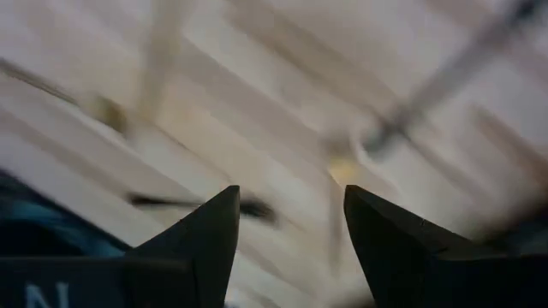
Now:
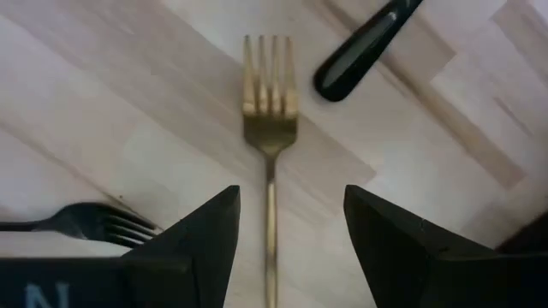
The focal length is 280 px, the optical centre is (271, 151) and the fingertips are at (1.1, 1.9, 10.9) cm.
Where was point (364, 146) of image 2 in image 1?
[389, 174]
